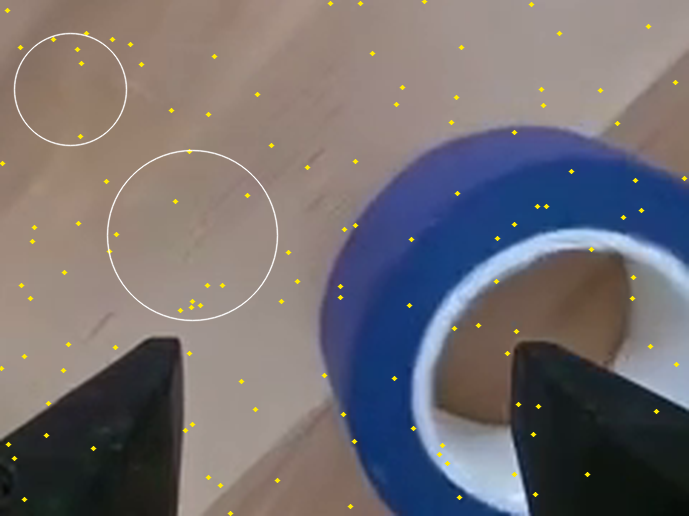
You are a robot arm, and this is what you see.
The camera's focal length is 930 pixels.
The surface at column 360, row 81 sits 13.9 cm from the camera.
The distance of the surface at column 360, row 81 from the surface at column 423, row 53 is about 1.0 cm.
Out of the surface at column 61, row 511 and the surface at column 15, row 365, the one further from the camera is the surface at column 15, row 365.
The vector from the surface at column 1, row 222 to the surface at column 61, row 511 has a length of 8.2 cm.
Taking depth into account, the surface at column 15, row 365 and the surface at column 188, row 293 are 3.0 cm apart.
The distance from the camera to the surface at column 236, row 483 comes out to 15.6 cm.
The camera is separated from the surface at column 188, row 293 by 14.4 cm.
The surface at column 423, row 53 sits 13.9 cm from the camera.
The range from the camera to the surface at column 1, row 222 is 13.6 cm.
